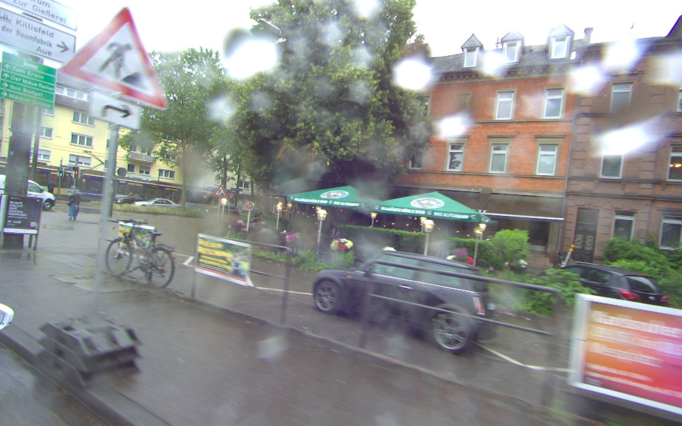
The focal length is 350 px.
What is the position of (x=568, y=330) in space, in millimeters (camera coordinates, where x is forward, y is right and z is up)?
(8894, 5744, -2644)

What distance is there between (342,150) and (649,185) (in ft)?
56.4

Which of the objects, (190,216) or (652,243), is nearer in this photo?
(652,243)

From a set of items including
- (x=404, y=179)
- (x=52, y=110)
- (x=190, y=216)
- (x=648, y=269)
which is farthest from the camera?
(x=190, y=216)

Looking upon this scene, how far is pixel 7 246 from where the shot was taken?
26.6 ft

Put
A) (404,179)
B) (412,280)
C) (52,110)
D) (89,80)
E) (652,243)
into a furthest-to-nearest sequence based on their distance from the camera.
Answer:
(404,179), (652,243), (52,110), (412,280), (89,80)

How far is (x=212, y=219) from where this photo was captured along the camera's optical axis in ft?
119

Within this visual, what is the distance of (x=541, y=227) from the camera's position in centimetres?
2260

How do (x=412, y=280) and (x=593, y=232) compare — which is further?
(x=593, y=232)

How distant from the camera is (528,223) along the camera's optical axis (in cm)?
2231

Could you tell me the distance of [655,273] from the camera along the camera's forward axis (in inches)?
548

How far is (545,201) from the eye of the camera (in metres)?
21.3

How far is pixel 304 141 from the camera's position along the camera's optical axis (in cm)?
1769

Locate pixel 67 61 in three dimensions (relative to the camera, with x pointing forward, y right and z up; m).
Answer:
(2.61, -2.05, 1.15)

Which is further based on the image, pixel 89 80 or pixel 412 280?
pixel 412 280

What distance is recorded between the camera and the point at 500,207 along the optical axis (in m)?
21.5

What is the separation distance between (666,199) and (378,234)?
15.6 meters

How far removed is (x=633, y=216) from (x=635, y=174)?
7.43 ft

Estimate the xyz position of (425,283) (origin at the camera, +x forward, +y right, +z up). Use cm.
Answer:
(597, 141, -100)

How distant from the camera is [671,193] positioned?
19.0 m

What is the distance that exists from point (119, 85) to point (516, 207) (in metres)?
22.0

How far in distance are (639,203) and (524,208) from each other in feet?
19.3

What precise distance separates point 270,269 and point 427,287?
730cm
